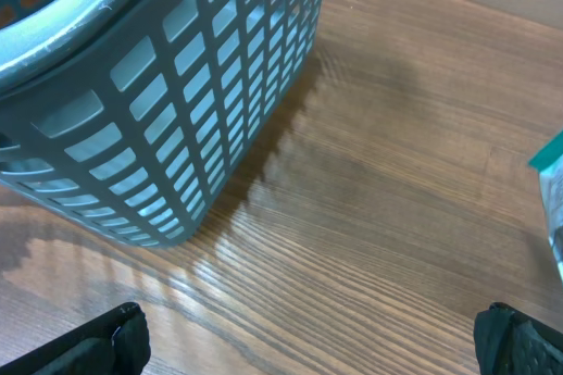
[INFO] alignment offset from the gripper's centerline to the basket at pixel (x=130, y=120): left: 9.2 centimeters, up: 3.0 centimeters
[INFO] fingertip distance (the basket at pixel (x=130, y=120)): 14.1 centimeters
